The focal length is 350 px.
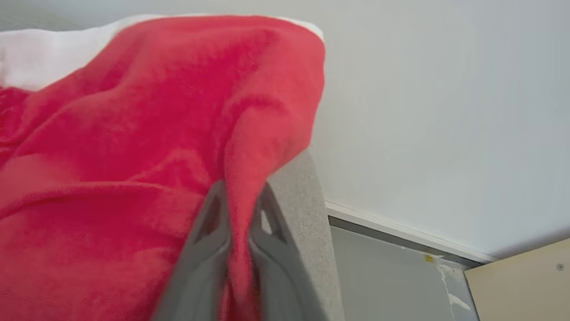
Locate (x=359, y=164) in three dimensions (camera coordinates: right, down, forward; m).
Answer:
(0.111, 0.006, 0.538)

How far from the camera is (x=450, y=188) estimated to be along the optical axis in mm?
590

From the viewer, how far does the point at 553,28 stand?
0.39 meters

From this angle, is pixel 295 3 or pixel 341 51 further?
pixel 341 51

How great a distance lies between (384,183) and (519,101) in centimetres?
20.7

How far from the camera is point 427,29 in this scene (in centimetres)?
38.1

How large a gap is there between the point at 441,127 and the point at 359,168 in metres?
0.12

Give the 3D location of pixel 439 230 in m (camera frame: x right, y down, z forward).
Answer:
(0.296, 0.135, 0.693)

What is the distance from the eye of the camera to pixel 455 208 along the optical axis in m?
0.64

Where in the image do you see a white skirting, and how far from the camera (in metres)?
[409,232], 0.674 metres

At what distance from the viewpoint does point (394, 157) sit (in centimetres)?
52.8

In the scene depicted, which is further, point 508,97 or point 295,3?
point 508,97

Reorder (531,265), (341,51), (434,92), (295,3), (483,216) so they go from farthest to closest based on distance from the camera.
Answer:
(531,265)
(483,216)
(434,92)
(341,51)
(295,3)

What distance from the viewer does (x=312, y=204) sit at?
0.30 meters

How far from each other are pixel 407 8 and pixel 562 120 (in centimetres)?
30.1

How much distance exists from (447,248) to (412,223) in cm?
12.1

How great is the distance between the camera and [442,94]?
0.44m

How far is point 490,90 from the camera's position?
1.457ft

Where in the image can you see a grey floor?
[402,311]
